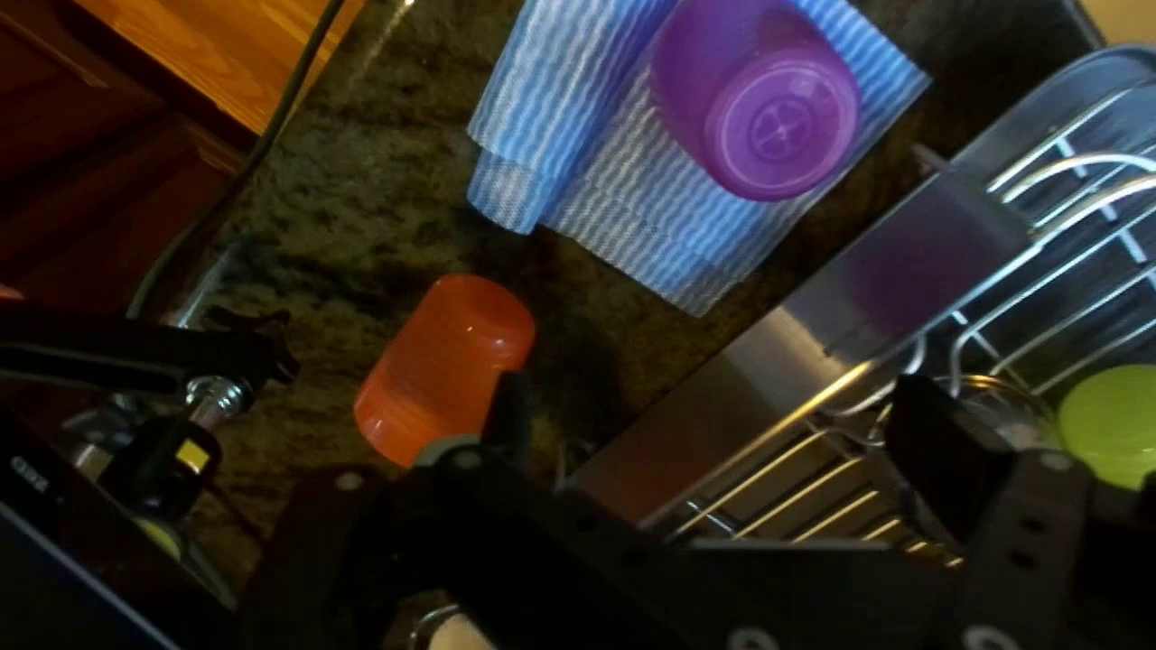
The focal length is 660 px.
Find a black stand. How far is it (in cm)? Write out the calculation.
Location: (109, 347)
Edge pixels: (140, 392), (149, 324)
Span in the image = sqrt((149 - 140)^2 + (392 - 324)^2) = 69 px
Actual span ≈ 2.7 cm
Depth = focal length * actual span / span in the image = 660 * 2.7 / 69 = 25.8 cm
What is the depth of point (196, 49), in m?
1.201
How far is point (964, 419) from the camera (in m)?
0.132
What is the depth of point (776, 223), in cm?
34.1
